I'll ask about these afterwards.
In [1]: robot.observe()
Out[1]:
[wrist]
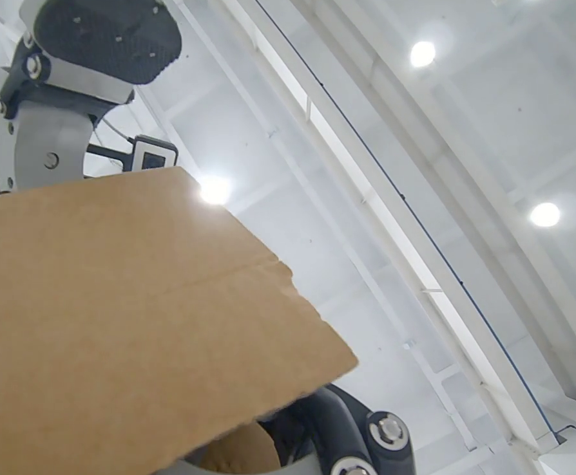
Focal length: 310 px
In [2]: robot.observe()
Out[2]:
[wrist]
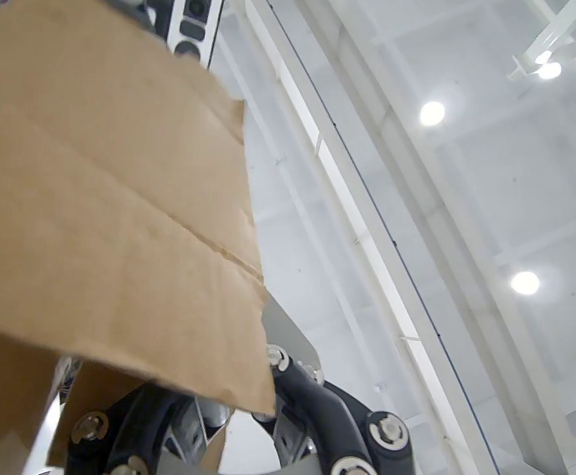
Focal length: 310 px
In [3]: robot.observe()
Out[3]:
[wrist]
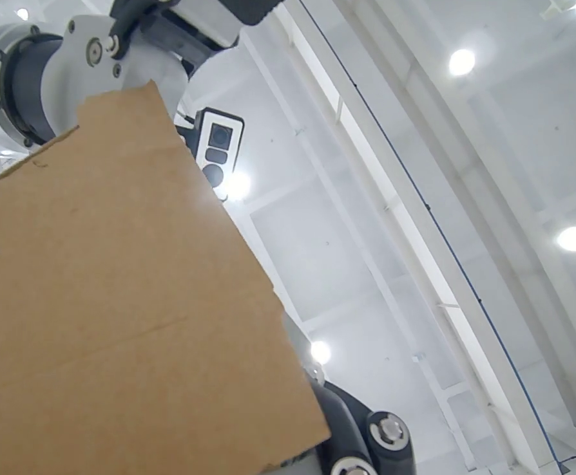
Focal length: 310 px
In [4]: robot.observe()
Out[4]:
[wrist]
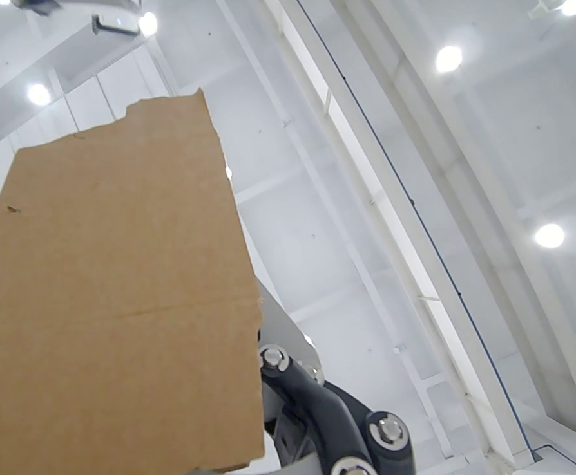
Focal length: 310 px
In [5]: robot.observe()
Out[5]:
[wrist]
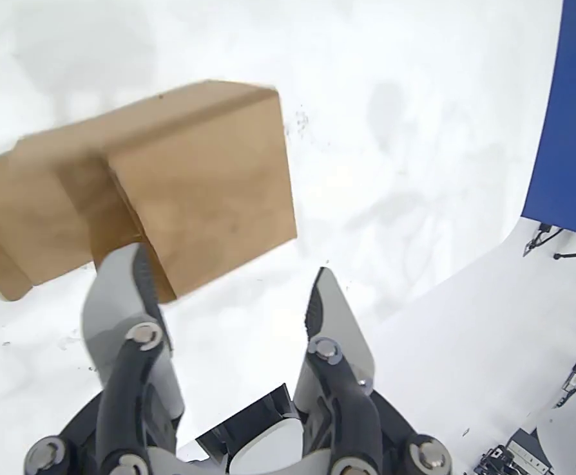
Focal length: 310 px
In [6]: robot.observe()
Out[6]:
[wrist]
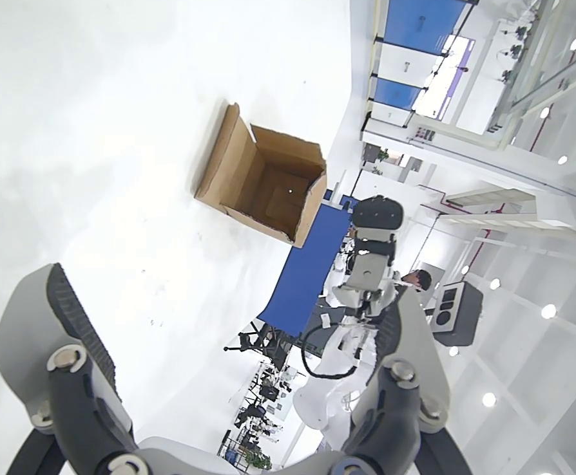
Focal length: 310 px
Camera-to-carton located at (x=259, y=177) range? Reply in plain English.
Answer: It's 36 cm away.
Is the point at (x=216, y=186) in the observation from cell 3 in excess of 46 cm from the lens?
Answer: No
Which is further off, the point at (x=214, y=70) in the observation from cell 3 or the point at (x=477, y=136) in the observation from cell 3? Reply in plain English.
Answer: I think the point at (x=214, y=70) in the observation from cell 3.
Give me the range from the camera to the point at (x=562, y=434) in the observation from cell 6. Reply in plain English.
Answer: 532 cm from the camera.
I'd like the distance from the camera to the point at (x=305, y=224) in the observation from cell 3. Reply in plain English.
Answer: 570 cm from the camera.
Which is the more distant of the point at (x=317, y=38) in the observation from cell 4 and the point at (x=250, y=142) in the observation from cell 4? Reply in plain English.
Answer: The farther one is the point at (x=250, y=142) in the observation from cell 4.
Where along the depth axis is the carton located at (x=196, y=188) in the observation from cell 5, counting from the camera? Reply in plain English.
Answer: The carton located at (x=196, y=188) in the observation from cell 5 sits about 14 cm away.
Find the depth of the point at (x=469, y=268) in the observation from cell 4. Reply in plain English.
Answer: Around 473 cm.
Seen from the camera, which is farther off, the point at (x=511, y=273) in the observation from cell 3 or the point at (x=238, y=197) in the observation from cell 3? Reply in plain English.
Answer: The point at (x=238, y=197) in the observation from cell 3 is more distant.
